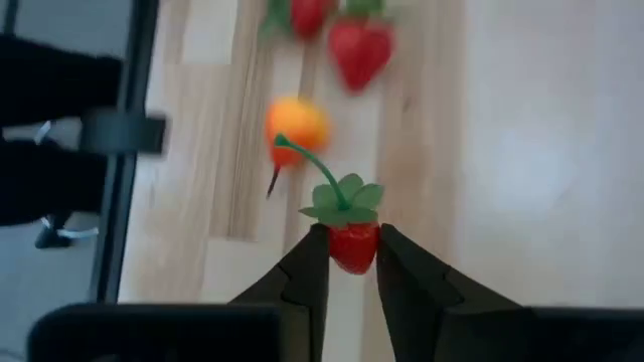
**Question:** At what distance from the camera does the point at (x=259, y=122) appear? A rough figure will do.
**Answer:** About 181mm.

**Question:** Camera-to-point at (x=370, y=288) range? A rough figure will do.
**Answer:** About 159mm.

**Question:** Let me know how far beyond the point at (x=432, y=243) the point at (x=167, y=157) sits along the viewing direction. A rough figure will do.
**Answer:** About 37mm.

**Question:** Which is further into the scene, the point at (x=171, y=227) or the point at (x=482, y=151)?
**Answer:** The point at (x=171, y=227).

**Question:** Compute the depth of the point at (x=486, y=175) in camera coordinates. A rough figure will do.
**Answer:** About 152mm.

**Question:** How far is the point at (x=432, y=243) away from the point at (x=167, y=157)? A rough figure will do.
**Answer:** About 154mm.

